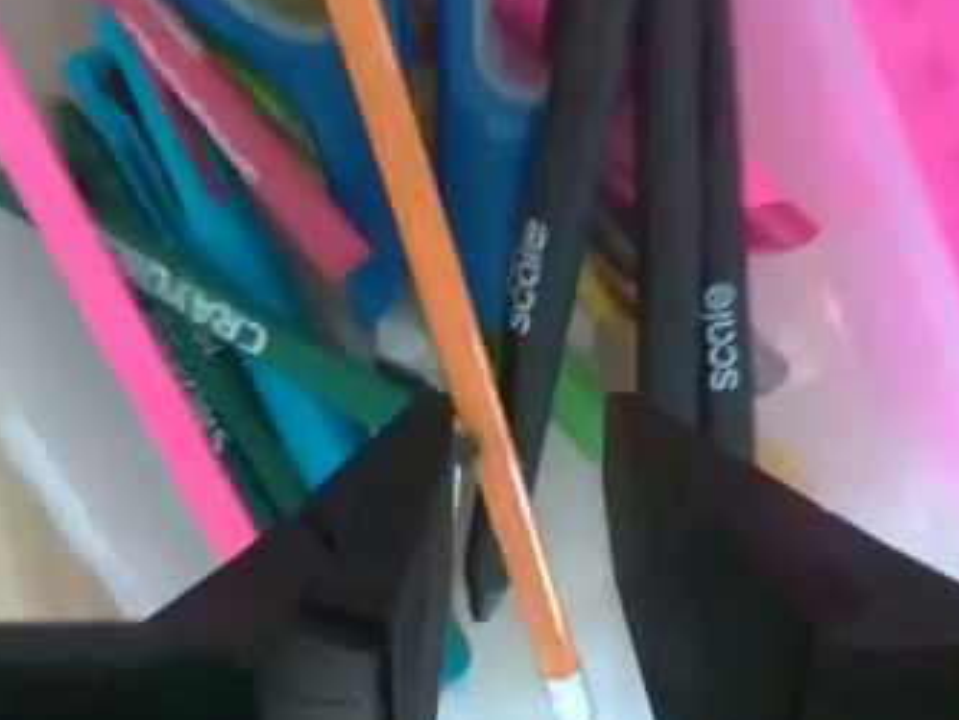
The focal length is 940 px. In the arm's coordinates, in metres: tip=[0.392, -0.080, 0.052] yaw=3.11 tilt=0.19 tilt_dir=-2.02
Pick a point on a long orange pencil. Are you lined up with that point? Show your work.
Long orange pencil: at (358, 30)
Going straight down, the gripper lands at: (488, 342)
Offset right in the picture ≈ -0.019 m
Offset up in the picture ≈ 0.046 m
Picture right, in the arm's axes = (cos(yaw), sin(yaw)) = (cos(3.11), sin(3.11)) = (-1.000, 0.032)
Picture up, in the arm's axes = (-sin(yaw), cos(yaw)) = (-0.032, -1.000)
Move = offset right × picture right + offset up × picture up = -0.019 × (-1.000, 0.032) + 0.046 × (-0.032, -1.000) = (0.018, -0.047) m
Goal = tip + move = (0.392, -0.080) + (0.018, -0.047) = (0.410, -0.127) m
Length of the move = √(0.018² + (-0.047)²) = 0.050 m
Lined up (within 0.02 m)? 0.050 ≥ 0.02, so no
